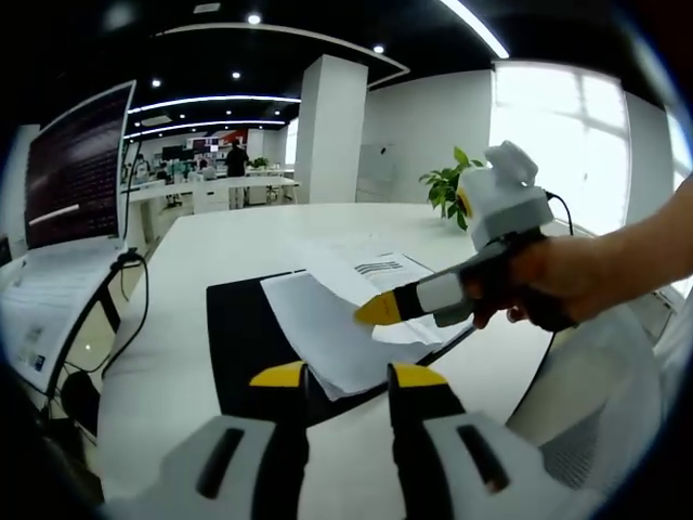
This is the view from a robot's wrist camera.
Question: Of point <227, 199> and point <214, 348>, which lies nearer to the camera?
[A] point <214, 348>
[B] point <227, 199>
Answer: [A] point <214, 348>

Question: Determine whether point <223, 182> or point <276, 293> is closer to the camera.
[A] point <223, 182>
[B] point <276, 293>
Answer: [B] point <276, 293>

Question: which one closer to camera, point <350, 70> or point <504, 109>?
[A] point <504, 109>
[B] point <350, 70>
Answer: [A] point <504, 109>

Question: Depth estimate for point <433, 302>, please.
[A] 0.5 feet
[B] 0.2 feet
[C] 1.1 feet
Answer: [A] 0.5 feet

